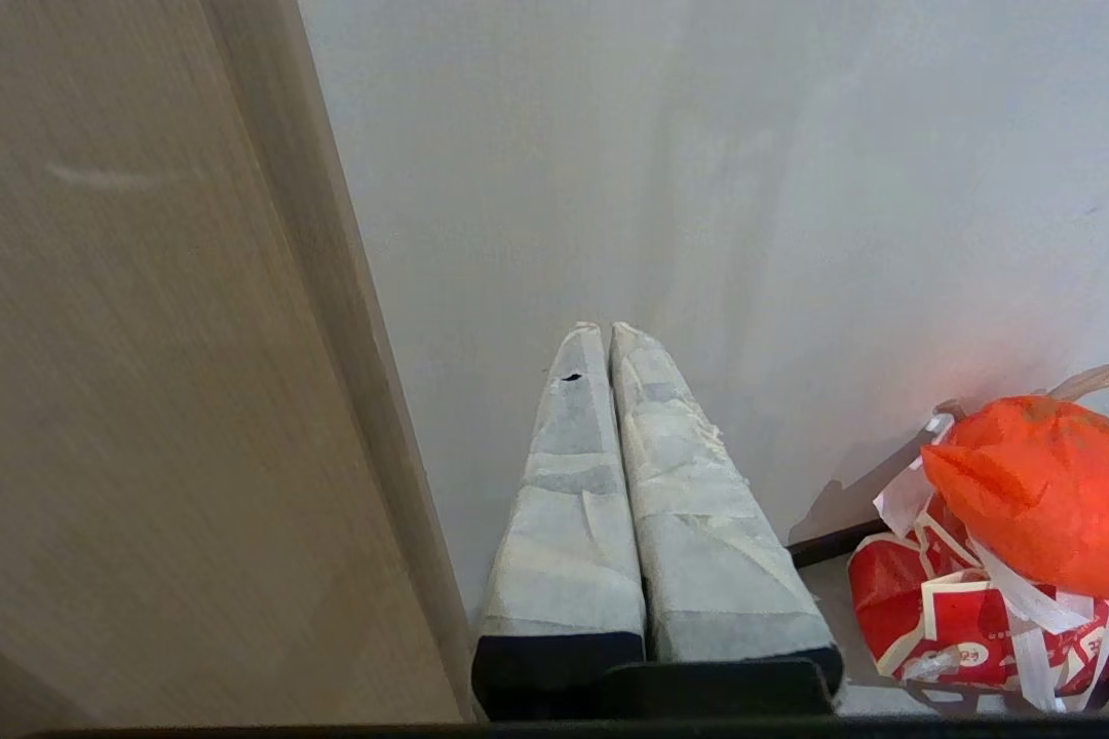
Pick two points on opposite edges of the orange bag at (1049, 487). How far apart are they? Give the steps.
Actual size ≈ 19.1 cm
Edge pixels: (1018, 397), (1087, 595)
Size in pixels = sqrt((1087 - 1018)^2 + (595 - 397)^2) = 210 px
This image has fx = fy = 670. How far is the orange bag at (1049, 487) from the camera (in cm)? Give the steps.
Depth = focal length * actual size / size in pixels = 670 * 19.1 / 210 = 60.9 cm
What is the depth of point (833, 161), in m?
0.453
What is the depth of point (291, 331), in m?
0.231
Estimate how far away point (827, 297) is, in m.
0.542
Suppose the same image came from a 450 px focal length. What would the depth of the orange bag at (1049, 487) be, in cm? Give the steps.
Depth = focal length * actual size / size in pixels = 450 * 19.1 / 210 = 40.9 cm
